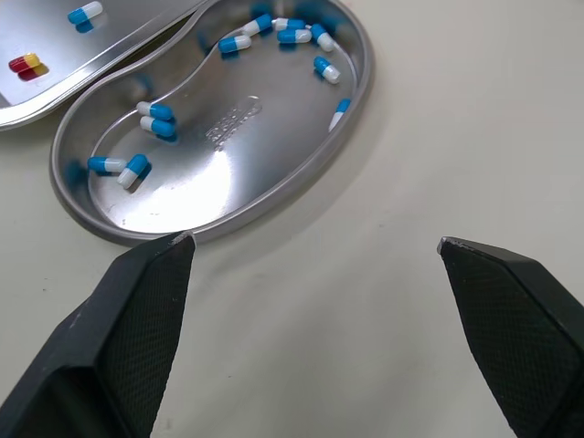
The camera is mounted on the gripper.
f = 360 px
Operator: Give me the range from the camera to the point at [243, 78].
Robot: 215 millimetres.
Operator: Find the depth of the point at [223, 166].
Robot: 189 millimetres.
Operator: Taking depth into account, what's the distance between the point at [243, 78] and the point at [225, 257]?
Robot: 113 millimetres.
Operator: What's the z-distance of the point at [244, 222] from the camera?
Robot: 156 millimetres.
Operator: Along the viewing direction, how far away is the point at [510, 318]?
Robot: 71 millimetres.
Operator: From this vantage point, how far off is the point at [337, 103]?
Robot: 202 millimetres.
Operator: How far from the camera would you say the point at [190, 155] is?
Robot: 194 millimetres.
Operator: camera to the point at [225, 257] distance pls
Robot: 172 millimetres.
